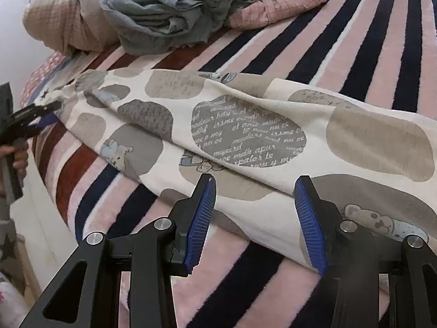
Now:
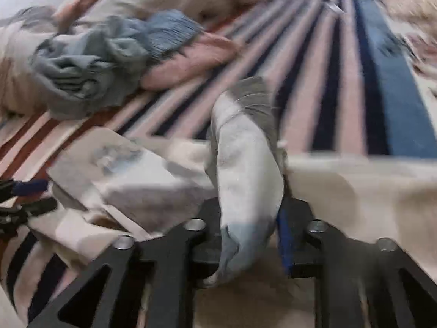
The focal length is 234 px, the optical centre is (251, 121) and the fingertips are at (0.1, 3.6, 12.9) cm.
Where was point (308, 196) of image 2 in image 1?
[392, 145]
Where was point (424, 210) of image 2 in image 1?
out of view
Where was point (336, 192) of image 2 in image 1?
[415, 144]
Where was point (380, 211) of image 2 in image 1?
out of view
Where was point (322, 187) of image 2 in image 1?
[404, 137]
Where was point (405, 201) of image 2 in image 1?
out of view
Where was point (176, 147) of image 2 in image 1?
[276, 87]
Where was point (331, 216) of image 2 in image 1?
[409, 168]
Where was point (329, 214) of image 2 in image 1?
[407, 166]
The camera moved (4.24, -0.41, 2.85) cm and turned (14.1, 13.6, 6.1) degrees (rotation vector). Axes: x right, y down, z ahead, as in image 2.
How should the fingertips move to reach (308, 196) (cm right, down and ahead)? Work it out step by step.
Match in image 1: (392, 145)
Lens distortion: too large to triangulate
Depth by eye ≈ 17.8 cm
Right of the camera ≈ 4.6 cm
Down from the camera ≈ 6.0 cm
From the fingertips = (right, down, depth) - fingertips = (4.6, 6.0, 17.8) - (0.1, 3.6, 12.9) = (4.5, 2.4, 4.9) cm
Would closing now pinch that exact spot? no
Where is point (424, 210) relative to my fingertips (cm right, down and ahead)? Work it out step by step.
Match in image 1: out of view, so can't triangulate
Depth by eye ≈ 14.0 cm
Right of the camera ≈ 13.9 cm
Down from the camera ≈ 7.1 cm
From the fingertips = (right, down, depth) - fingertips = (13.9, 7.1, 14.0) - (0.1, 3.6, 12.9) = (13.8, 3.5, 1.1) cm
Would closing now pinch that exact spot? no
